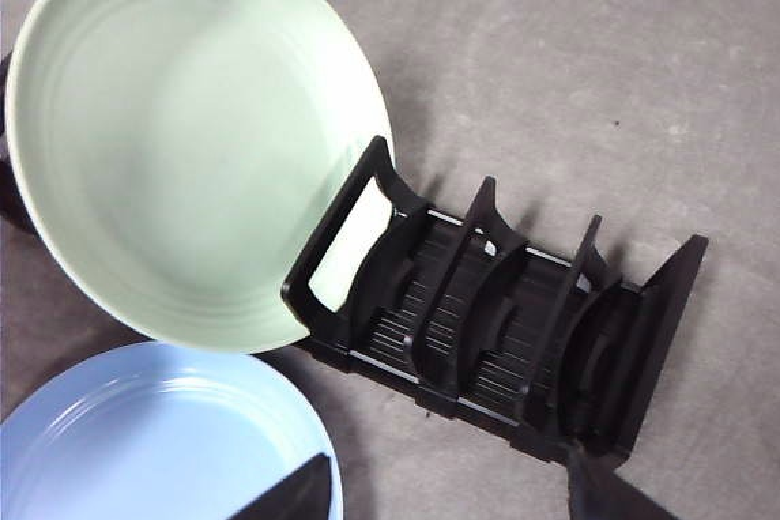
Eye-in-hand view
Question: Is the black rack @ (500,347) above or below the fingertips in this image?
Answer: The black rack @ (500,347) appears above the fingertips in the image.

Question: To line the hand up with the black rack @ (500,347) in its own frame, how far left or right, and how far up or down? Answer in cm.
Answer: The alignment correction needed for the black rack @ (500,347) in the gripper's own frame is 3.1 centimeters to the right and 6.8 centimeters down.

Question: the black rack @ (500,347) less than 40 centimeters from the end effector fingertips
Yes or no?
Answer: Yes.

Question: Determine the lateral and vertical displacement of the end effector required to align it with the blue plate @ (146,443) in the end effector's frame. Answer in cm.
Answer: Move 16.8 centimeters to the left and 11.4 centimeters down.

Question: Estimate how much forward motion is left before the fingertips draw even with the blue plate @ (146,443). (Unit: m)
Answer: 0.194 meters along the approach axis.

